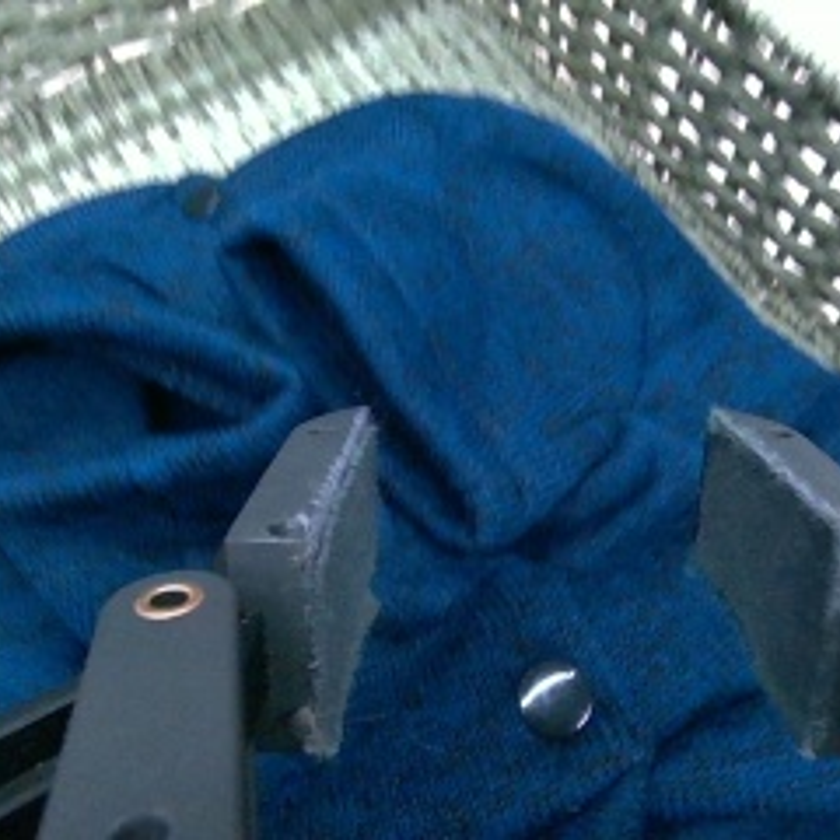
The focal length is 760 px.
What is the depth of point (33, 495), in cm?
13.7
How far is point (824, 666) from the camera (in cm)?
7.4
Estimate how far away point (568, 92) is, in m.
0.235
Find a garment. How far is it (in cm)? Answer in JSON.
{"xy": [484, 330], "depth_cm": 16.8}
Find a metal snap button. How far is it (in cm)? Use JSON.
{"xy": [554, 694], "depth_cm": 12.2}
